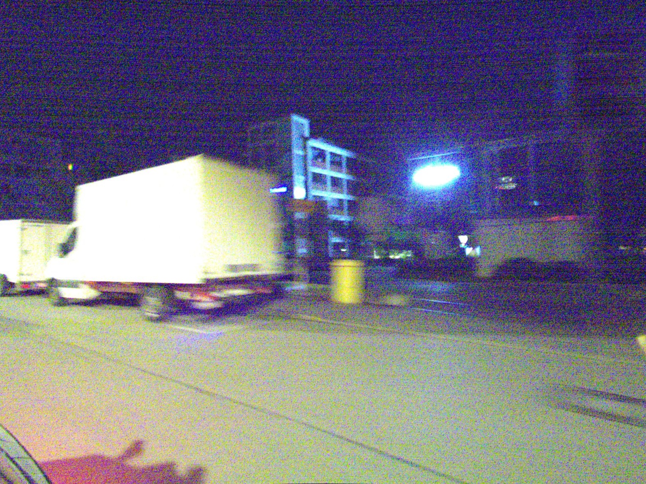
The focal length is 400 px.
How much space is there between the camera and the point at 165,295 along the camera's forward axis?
7.92m

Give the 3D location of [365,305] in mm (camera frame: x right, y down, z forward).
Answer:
(1026, 1501, 9784)

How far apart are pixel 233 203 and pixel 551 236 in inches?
628

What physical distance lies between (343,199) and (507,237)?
153 ft

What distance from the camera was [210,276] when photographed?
7284 millimetres

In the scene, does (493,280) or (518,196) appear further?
(518,196)

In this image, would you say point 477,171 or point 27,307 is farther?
point 477,171

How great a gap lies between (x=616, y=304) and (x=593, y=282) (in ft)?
16.6

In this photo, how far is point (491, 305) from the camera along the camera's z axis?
37.2ft

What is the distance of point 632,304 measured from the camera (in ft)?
35.2

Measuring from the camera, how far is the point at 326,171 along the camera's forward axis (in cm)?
6131

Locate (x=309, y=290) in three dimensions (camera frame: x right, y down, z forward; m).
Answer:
(-0.41, 1.38, 11.86)

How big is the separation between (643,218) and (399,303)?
1595cm

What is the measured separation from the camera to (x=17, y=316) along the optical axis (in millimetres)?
9025

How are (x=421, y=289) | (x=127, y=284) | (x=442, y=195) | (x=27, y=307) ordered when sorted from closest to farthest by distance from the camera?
(x=127, y=284) → (x=27, y=307) → (x=421, y=289) → (x=442, y=195)

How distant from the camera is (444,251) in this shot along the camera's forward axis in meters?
28.7

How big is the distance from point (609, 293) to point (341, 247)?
170 ft

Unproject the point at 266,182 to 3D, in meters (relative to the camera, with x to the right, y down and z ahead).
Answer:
(-1.21, -1.24, 8.65)

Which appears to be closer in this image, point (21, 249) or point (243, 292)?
point (243, 292)

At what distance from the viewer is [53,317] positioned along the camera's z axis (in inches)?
350

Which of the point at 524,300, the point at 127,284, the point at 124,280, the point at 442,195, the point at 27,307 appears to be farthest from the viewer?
the point at 442,195

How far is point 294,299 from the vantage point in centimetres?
1049

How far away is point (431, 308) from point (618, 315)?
13.7 feet
